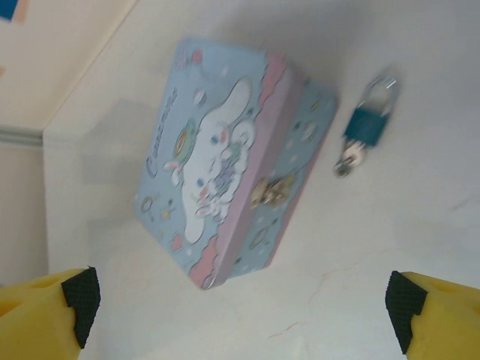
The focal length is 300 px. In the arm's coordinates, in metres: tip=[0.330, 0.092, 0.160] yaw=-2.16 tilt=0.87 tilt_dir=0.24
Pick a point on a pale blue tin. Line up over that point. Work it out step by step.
Pale blue tin: at (218, 157)
Going straight down, the gripper lands at: (383, 241)
Error right in the picture ≈ -0.089 m
Error up in the picture ≈ 0.059 m
Picture right, in the arm's axes = (cos(yaw), sin(yaw)) = (cos(-2.16), sin(-2.16)) = (-0.556, -0.831)
Picture up, in the arm's axes = (-sin(yaw), cos(yaw)) = (0.831, -0.556)
Move = error right × picture right + error up × picture up = -0.089 × (-0.556, -0.831) + 0.059 × (0.831, -0.556) = (0.099, 0.041) m
New position = tip + move = (0.330, 0.092) + (0.099, 0.041) = (0.429, 0.133) m
Distance to move = √(0.099² + 0.041²) = 0.107 m
Already lined up (within 0.02 m)? 0.107 ≥ 0.02, so no
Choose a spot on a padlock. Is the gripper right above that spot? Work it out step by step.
Padlock: at (369, 122)
Going straight down, the gripper lands at: (383, 241)
Error right in the picture ≈ -0.004 m
Error up in the picture ≈ 0.083 m
Picture right, in the arm's axes = (cos(yaw), sin(yaw)) = (cos(-2.16), sin(-2.16)) = (-0.556, -0.831)
Picture up, in the arm's axes = (-sin(yaw), cos(yaw)) = (0.831, -0.556)
Move = error right × picture right + error up × picture up = -0.004 × (-0.556, -0.831) + 0.083 × (0.831, -0.556) = (0.071, -0.043) m
New position = tip + move = (0.330, 0.092) + (0.071, -0.043) = (0.401, 0.049) m
Distance to move = √(0.071² + (-0.043)²) = 0.083 m
Lined up (within 0.02 m)? 0.083 ≥ 0.02, so no
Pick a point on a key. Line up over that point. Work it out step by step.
Key: at (350, 159)
Going straight down, the gripper lands at: (383, 241)
Error right in the picture ≈ -0.022 m
Error up in the picture ≈ 0.060 m
Picture right, in the arm's axes = (cos(yaw), sin(yaw)) = (cos(-2.16), sin(-2.16)) = (-0.556, -0.831)
Picture up, in the arm's axes = (-sin(yaw), cos(yaw)) = (0.831, -0.556)
Move = error right × picture right + error up × picture up = -0.022 × (-0.556, -0.831) + 0.060 × (0.831, -0.556) = (0.062, -0.015) m
New position = tip + move = (0.330, 0.092) + (0.062, -0.015) = (0.392, 0.077) m
Distance to move = √(0.062² + (-0.015)²) = 0.064 m
Already lined up (within 0.02 m)? 0.064 ≥ 0.02, so no
